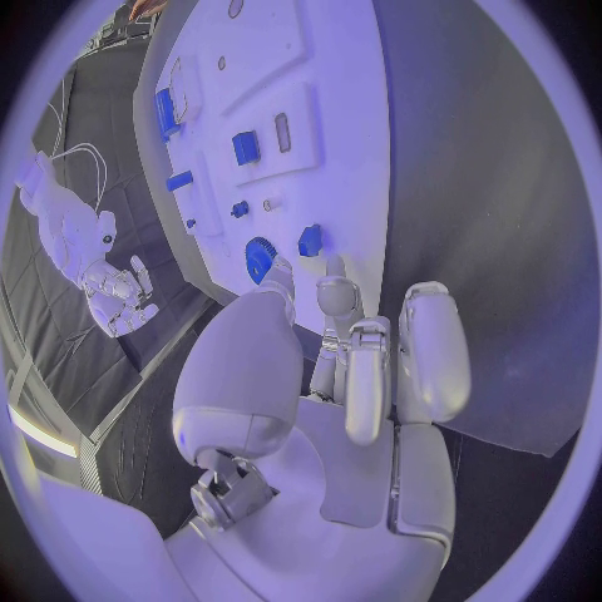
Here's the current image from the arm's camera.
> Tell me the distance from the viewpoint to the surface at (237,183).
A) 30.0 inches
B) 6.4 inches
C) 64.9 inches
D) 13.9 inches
B) 6.4 inches
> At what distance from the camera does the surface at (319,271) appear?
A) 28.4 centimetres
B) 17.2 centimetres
B) 17.2 centimetres
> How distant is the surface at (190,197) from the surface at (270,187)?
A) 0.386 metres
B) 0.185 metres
B) 0.185 metres
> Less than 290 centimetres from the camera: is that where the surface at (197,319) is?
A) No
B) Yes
B) Yes
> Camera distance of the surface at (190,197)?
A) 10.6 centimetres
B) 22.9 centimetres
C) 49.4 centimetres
B) 22.9 centimetres
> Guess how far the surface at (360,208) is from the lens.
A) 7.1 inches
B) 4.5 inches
B) 4.5 inches
